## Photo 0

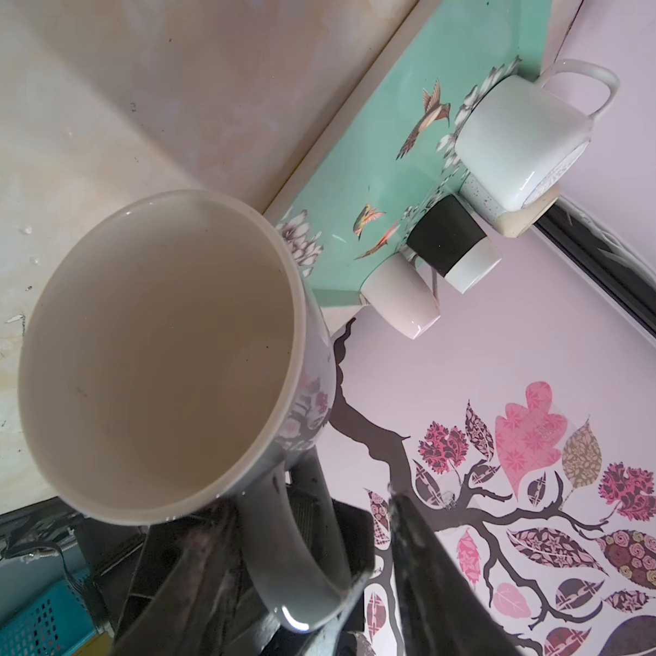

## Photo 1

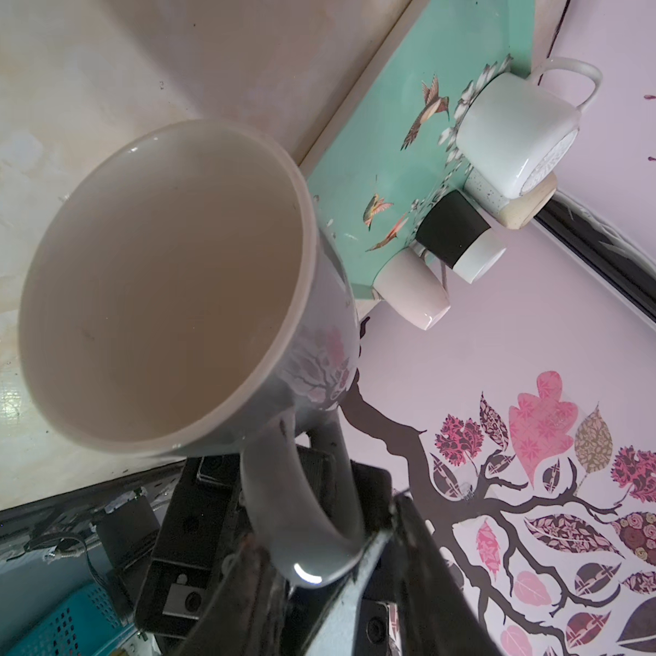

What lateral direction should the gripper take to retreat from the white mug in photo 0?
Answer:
left
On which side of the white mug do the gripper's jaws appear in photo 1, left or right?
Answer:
left
